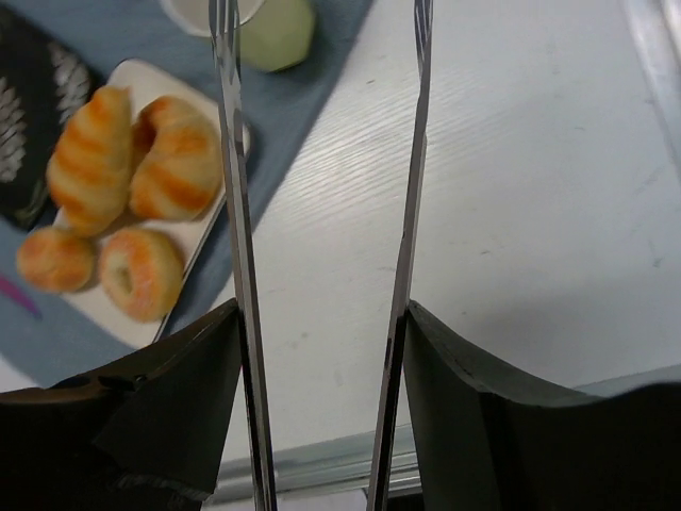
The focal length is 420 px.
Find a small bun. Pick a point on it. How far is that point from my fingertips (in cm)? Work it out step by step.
Where the fingertips would meet: at (323, 308), depth ≈ 14.9 cm
Small bun: at (55, 261), depth ≈ 39.6 cm
Ahead = object depth − fingertip depth = 39.6 − 14.9 = 24.7 cm
Right of the fingertips ≈ -26.7 cm
Down from the fingertips ≈ -1.7 cm
Straight-line distance = √(ahead² + right² + down²) = √(24.7² + (-26.7)² + (-1.7)²) = 36.4 cm
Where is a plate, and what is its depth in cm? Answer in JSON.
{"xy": [147, 82], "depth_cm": 37.6}
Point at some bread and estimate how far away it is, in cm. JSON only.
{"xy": [88, 167], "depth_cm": 34.5}
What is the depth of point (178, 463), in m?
0.088
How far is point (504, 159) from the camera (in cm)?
33.5
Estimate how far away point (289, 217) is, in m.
0.388
